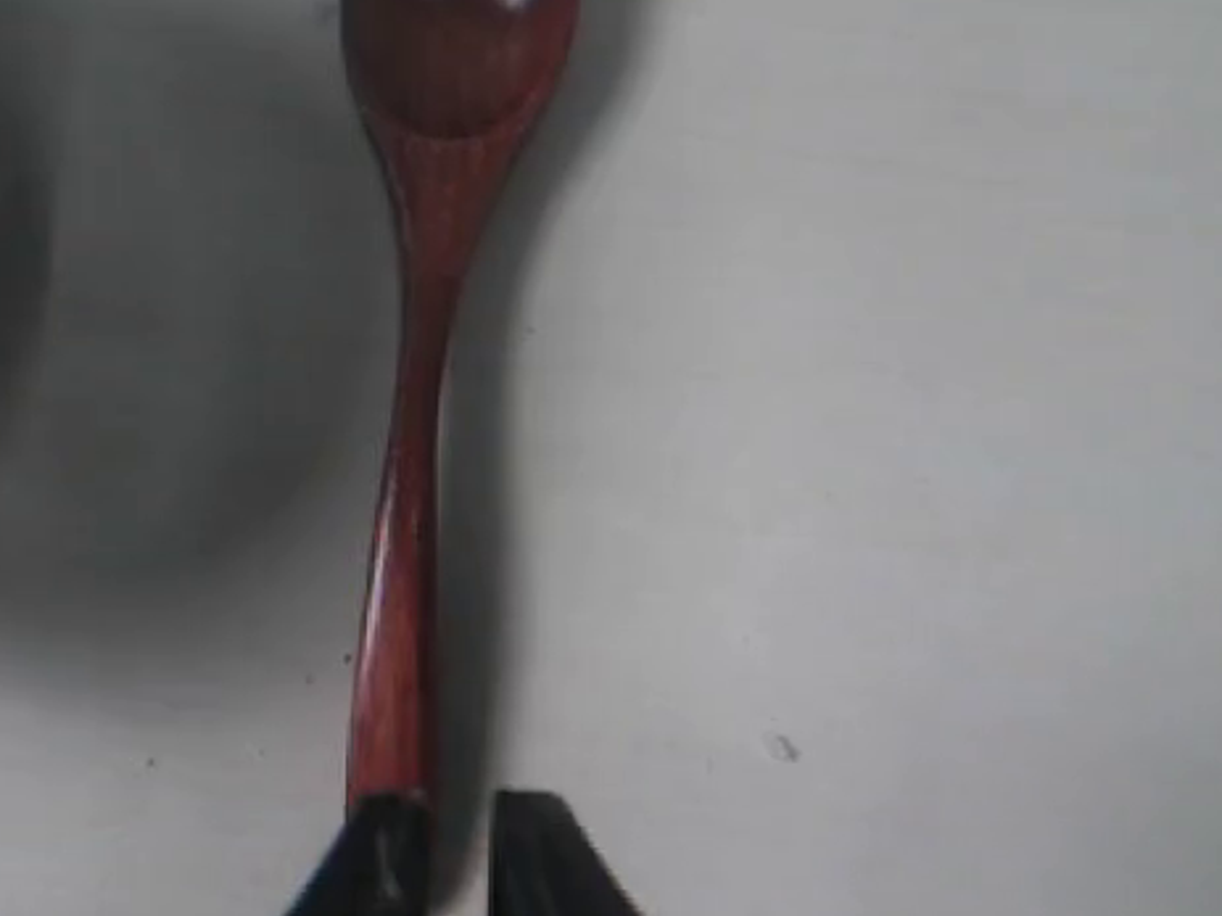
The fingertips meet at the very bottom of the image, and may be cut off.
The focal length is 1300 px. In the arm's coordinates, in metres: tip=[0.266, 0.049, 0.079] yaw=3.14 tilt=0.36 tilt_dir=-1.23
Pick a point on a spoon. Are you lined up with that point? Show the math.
Spoon: pixel (455, 40)
Where the gripper would land: (531, 720)
Offset right in the image ≈ -0.014 m
Offset up in the image ≈ 0.112 m
Image right, in the arm's axes = (cos(yaw), sin(yaw)) = (cos(3.14), sin(3.14)) = (-1.000, 0.002)
Image up, in the arm's axes = (-sin(yaw), cos(yaw)) = (-0.002, -1.000)
Move = offset right × image right + offset up × image up = -0.014 × (-1.000, 0.002) + 0.112 × (-0.002, -1.000) = (0.014, -0.112) m
New position = tip + move = (0.266, 0.049) + (0.014, -0.112) = (0.280, -0.063) m
Distance to move = √(0.014² + (-0.112)²) = 0.113 m
Lined up (within 0.02 m)? 0.113 ≥ 0.02, so no
